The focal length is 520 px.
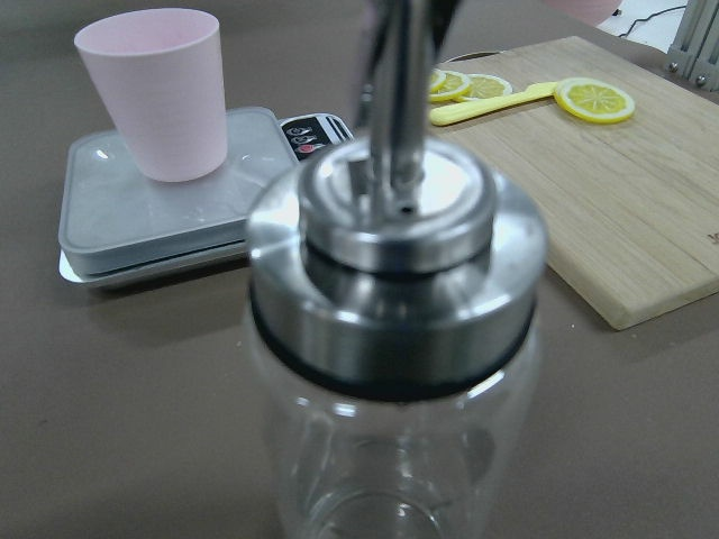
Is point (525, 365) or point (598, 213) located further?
point (598, 213)

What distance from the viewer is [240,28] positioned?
0.65 metres

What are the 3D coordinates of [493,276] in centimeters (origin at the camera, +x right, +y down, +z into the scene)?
(3.3, 0.2, 12.9)

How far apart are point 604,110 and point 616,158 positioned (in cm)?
6.3

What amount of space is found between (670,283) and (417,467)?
0.632 ft

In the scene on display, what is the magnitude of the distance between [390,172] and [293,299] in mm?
34

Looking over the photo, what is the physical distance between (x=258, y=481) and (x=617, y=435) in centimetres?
16.1

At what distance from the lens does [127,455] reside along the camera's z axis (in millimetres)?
234

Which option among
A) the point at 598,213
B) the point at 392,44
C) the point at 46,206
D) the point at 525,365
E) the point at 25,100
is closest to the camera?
the point at 392,44

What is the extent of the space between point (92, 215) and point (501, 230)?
24.6 centimetres

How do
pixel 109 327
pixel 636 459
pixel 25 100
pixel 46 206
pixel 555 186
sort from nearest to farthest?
1. pixel 636 459
2. pixel 109 327
3. pixel 555 186
4. pixel 46 206
5. pixel 25 100

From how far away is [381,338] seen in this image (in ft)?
0.35

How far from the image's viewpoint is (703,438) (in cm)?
23.3

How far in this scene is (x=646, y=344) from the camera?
272 mm

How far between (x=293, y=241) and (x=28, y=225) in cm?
32.9

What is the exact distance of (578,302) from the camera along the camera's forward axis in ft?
0.97

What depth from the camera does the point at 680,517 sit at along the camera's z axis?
0.21 meters

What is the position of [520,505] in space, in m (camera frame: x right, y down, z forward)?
(0.066, 0.098, 0.213)

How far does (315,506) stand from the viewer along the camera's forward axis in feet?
0.61

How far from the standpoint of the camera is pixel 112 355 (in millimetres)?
276

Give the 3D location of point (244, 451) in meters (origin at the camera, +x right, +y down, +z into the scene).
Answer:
(-0.052, 0.083, 0.234)

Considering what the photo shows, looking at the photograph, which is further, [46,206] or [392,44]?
[46,206]

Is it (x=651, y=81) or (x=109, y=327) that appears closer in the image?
(x=109, y=327)
